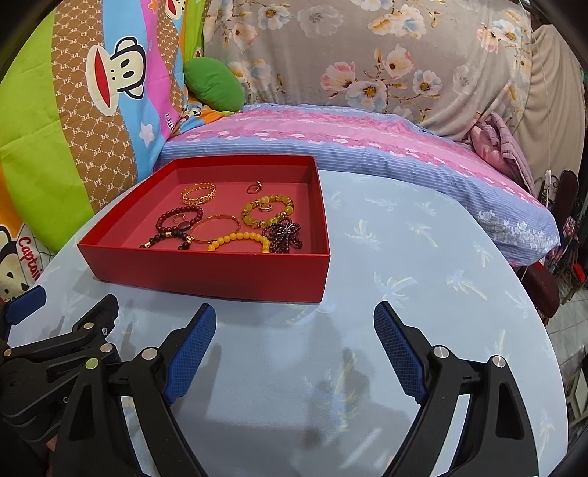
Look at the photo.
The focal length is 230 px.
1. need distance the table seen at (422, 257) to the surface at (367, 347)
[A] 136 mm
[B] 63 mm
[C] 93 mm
A
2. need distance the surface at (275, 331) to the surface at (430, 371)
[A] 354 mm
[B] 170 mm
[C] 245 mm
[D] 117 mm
D
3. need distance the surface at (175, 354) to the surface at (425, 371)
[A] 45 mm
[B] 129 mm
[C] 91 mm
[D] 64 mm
C
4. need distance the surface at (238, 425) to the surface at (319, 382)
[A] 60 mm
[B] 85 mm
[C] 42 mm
A
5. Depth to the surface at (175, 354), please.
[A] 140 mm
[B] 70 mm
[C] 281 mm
B
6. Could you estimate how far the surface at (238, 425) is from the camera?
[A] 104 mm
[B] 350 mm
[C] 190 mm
A
